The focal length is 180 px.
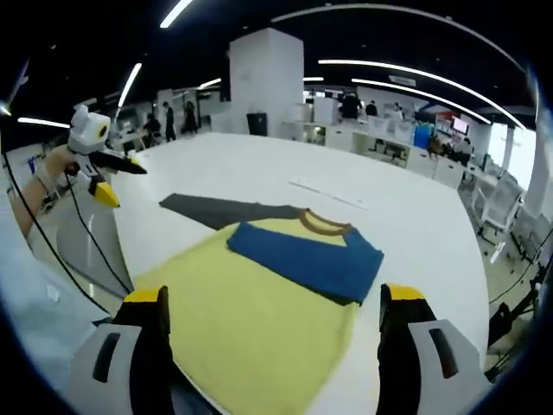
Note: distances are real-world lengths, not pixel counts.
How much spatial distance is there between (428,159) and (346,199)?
1.923 metres

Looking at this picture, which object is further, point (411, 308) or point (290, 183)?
point (290, 183)

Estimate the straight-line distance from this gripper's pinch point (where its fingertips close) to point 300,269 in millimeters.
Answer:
203

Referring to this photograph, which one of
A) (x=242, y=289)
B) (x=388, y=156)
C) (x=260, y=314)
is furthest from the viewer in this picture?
(x=388, y=156)

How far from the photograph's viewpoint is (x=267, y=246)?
0.372 m

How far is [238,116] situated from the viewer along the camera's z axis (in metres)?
2.149

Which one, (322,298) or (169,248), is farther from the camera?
(169,248)

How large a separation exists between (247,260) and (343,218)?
10.74 inches

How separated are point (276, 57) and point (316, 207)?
3164 mm

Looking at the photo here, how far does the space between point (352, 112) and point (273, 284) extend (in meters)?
4.702

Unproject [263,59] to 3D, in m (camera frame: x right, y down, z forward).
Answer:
(-0.178, -2.519, 2.343)

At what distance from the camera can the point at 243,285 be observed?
0.959 ft

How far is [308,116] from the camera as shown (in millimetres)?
2550

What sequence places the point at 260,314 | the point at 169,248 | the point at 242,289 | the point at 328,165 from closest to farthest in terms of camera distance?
1. the point at 260,314
2. the point at 242,289
3. the point at 169,248
4. the point at 328,165

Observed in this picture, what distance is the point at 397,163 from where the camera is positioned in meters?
3.274

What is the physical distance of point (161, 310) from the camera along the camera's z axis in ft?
0.230

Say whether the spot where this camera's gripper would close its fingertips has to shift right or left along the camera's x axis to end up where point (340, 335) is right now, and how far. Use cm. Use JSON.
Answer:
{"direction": "right", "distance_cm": 8.6}

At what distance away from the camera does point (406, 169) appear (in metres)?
1.779

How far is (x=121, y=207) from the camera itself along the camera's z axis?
519 millimetres

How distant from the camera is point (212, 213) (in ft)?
1.591

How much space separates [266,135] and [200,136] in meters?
1.429

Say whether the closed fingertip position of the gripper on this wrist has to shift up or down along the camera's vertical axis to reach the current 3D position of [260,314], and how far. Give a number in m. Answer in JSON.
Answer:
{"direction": "down", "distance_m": 0.107}

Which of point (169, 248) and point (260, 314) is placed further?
point (169, 248)

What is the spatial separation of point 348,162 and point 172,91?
6.044 meters

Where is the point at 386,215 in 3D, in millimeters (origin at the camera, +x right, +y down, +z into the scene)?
(330, 22, 462)

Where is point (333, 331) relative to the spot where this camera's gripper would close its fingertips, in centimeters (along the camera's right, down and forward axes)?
(7.7, 12.5, 8.6)

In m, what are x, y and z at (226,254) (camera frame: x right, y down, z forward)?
(-0.095, 0.094, 0.356)
